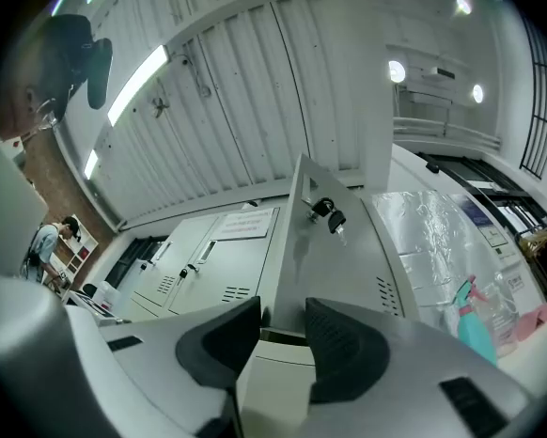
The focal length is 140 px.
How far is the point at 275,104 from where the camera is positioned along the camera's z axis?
45.47 inches

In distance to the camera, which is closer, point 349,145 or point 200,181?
point 349,145

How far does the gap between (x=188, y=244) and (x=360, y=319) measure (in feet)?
2.041

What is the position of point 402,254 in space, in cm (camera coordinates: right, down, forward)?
(38.1, 10.0, 31.9)

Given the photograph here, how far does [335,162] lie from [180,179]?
2.059 meters

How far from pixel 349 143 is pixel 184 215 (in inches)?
89.20

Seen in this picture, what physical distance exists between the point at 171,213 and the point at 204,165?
3.359 ft

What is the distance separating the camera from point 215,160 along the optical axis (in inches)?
63.15

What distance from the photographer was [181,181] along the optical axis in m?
1.869

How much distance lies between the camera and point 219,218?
61.8 centimetres

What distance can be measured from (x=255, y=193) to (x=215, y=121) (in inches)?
35.65

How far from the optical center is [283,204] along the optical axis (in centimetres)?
55.6

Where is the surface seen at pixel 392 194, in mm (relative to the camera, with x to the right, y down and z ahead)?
(546, -122, 530)

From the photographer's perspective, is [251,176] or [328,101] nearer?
[328,101]

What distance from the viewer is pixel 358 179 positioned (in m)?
1.250

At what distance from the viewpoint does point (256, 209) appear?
585 millimetres

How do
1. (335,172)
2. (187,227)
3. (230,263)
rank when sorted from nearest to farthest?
(230,263)
(187,227)
(335,172)

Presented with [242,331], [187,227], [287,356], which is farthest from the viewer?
[187,227]

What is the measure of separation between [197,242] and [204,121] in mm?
1493

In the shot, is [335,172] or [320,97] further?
[335,172]

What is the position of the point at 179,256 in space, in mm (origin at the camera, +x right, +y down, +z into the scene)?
(-373, 142, 492)

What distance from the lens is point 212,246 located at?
47.4 centimetres

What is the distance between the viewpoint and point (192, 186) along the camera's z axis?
6.214 ft
